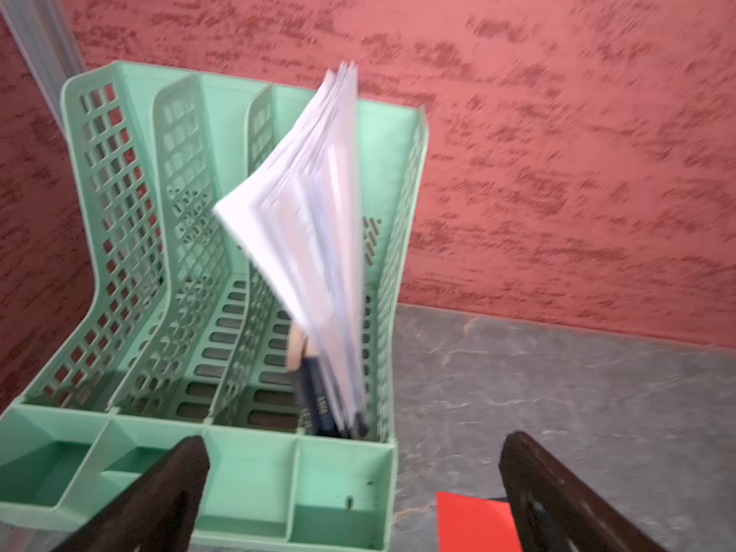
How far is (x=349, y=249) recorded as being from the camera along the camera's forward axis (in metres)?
0.22

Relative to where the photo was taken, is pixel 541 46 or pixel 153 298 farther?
pixel 153 298

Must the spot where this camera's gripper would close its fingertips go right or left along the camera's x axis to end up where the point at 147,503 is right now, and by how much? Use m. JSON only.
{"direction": "left", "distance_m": 0.046}

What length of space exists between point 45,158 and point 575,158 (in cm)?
58.8

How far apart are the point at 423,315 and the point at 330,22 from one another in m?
0.37

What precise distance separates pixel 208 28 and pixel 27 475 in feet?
1.35

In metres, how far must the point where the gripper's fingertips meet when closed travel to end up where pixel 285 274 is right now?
0.09

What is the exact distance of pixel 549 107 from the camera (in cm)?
33.4

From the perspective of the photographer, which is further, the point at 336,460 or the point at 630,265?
the point at 630,265

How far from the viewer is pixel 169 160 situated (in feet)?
0.96

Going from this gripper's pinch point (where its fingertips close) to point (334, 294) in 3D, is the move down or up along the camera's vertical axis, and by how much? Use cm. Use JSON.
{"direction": "up", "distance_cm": 3.8}

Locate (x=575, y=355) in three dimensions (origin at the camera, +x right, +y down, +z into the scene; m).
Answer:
(0.312, 0.113, 0.483)

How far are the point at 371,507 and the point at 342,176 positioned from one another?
29.6 centimetres

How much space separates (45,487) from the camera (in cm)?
26.1

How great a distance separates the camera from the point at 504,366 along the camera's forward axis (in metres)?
0.45

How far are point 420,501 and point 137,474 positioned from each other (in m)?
0.27

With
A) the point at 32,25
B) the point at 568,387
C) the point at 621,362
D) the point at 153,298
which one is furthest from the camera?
the point at 621,362

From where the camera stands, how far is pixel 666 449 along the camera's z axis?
40.2cm

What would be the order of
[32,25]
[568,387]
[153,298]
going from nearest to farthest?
[32,25], [153,298], [568,387]

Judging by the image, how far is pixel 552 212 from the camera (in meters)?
0.42

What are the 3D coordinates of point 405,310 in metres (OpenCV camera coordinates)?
(0.059, 0.051, 0.500)

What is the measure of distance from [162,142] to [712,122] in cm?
55.7

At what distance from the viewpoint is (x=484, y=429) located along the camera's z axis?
1.267 ft

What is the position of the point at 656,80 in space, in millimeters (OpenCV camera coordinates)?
(282, -180, 315)

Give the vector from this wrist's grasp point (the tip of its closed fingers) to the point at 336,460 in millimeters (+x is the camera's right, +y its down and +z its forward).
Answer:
(-25, 108, 187)

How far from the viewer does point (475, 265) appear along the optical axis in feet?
1.58
